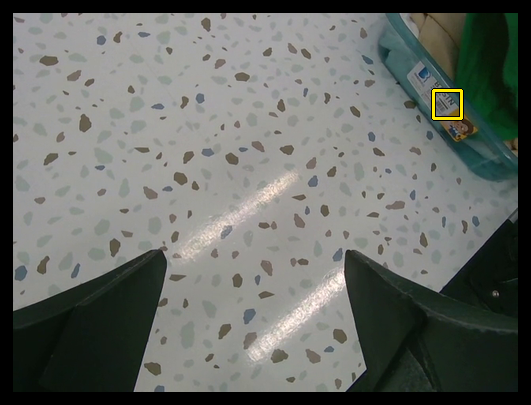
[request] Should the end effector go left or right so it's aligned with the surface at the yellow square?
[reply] right
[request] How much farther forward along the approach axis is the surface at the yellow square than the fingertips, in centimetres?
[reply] 29.7 centimeters
